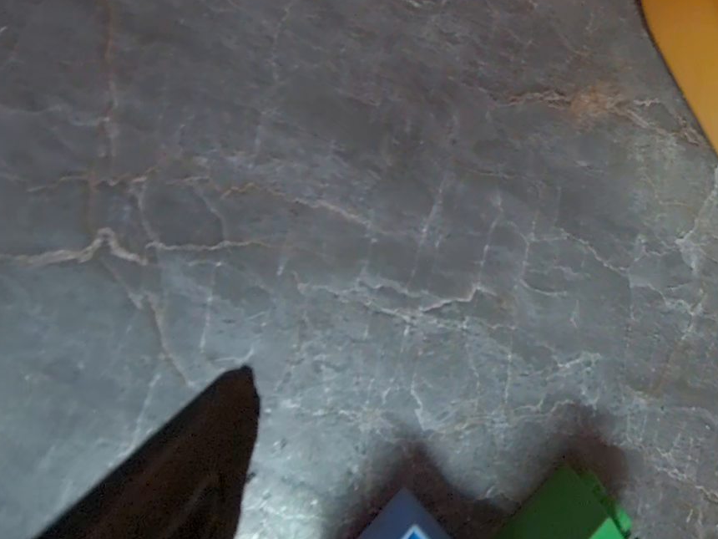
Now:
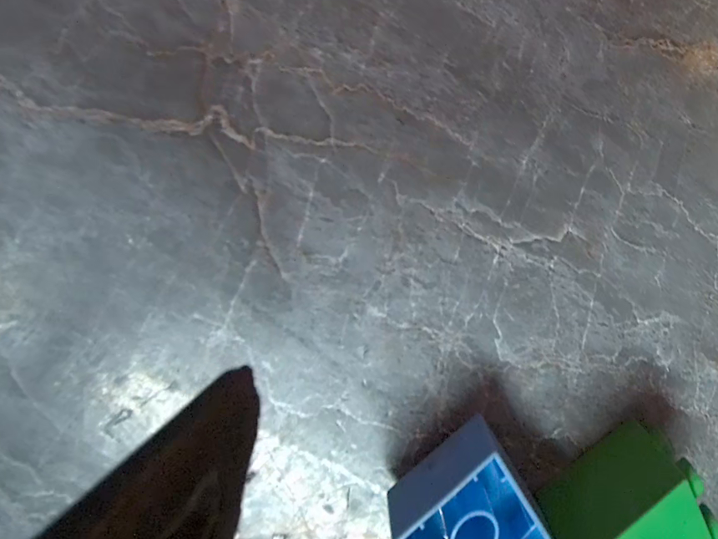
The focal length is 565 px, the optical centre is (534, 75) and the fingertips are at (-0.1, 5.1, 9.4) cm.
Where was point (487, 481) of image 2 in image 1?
out of view
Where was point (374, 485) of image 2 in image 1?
out of view
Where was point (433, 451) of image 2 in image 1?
[362, 533]
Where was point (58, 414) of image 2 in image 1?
out of view
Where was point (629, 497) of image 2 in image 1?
out of view
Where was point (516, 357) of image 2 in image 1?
[439, 423]
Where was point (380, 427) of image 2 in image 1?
[306, 519]
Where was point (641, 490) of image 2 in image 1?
[569, 534]
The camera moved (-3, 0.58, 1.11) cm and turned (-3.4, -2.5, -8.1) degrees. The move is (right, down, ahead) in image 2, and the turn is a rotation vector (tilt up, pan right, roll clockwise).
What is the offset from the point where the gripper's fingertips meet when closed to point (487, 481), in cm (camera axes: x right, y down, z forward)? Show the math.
Same point in image 1: out of view, so can't triangulate
Estimated depth: about 15.1 cm
Right of the camera: about -1.2 cm
Down from the camera: about 10.2 cm
Offset = (right, down, depth) - fingertips = (-1.2, 10.2, 15.1) - (-0.1, 5.1, 9.4) = (-1.1, 5.1, 5.7) cm
Would the fingertips close on that exact spot? no
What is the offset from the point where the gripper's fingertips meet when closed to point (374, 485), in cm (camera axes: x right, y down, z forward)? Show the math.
Same point in image 1: out of view, so can't triangulate
Estimated depth: about 16.1 cm
Right of the camera: about -4.6 cm
Down from the camera: about 10.9 cm
Offset = (right, down, depth) - fingertips = (-4.6, 10.9, 16.1) - (-0.1, 5.1, 9.4) = (-4.5, 5.8, 6.7) cm
Would the fingertips close on that exact spot? no
